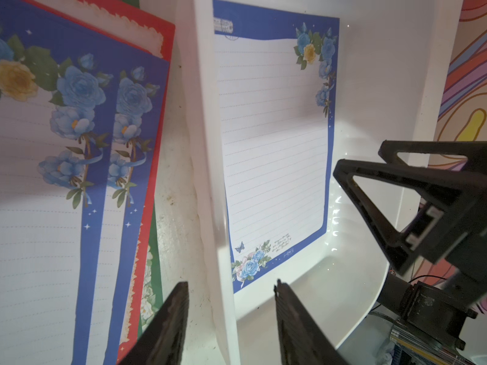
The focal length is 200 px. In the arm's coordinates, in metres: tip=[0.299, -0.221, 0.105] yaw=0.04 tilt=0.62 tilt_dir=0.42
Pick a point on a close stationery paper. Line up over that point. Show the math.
Close stationery paper: at (275, 47)
Spot straight below the gripper: (171, 222)
Offset right in the image ~ 0.101 m
Offset up in the image ~ 0.134 m
Image right, in the arm's axes = (cos(yaw), sin(yaw)) = (cos(0.04), sin(0.04)) = (0.999, 0.040)
Image up, in the arm's axes = (-sin(yaw), cos(yaw)) = (-0.040, 0.999)
Move = offset right * image right + offset up * image up = 0.101 * (0.999, 0.040) + 0.134 * (-0.040, 0.999) = (0.096, 0.138) m
New position = tip + move = (0.299, -0.221) + (0.096, 0.138) = (0.395, -0.083) m
Length of the move = sqrt(0.096**2 + 0.138**2) = 0.168 m
Lined up already (within 0.02 m)? 0.168 >= 0.02, so no
